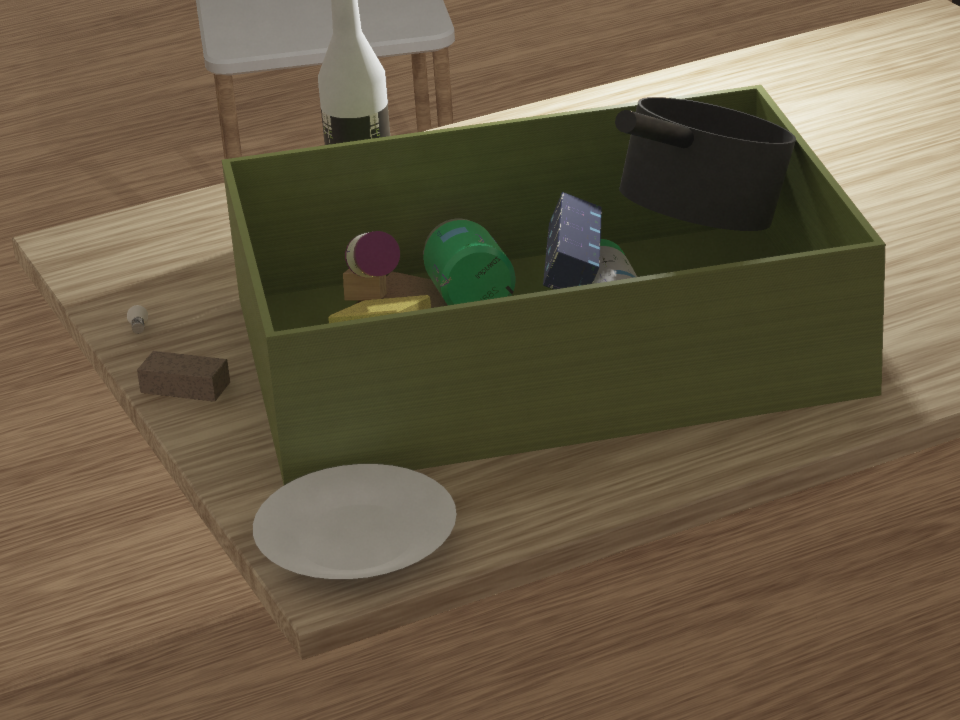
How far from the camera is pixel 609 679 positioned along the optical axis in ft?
10.69

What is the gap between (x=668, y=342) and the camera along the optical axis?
2.27 m

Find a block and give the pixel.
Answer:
[363,287]

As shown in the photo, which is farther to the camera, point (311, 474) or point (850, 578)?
point (850, 578)

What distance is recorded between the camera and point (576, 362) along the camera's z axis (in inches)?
88.96

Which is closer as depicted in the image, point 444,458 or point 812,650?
point 444,458

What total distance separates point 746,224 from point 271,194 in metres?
0.51

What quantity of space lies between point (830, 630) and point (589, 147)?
102.6 cm

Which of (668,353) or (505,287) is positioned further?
(505,287)

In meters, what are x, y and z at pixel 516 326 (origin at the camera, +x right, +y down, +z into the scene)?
(0.034, -0.032, 2.227)

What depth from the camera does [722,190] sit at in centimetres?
240.8

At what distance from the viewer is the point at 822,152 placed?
2.84 meters

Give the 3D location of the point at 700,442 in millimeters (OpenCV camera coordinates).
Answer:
(215, 80, 2294)

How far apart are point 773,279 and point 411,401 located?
14.40 inches

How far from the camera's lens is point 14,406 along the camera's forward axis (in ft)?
13.12

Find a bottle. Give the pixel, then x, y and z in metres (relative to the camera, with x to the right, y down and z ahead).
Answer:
(372, 254), at (-0.110, -0.108, 2.406)

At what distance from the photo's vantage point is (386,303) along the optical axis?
7.961 feet

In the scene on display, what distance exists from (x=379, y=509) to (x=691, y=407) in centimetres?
32.9

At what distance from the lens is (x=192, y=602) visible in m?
3.48
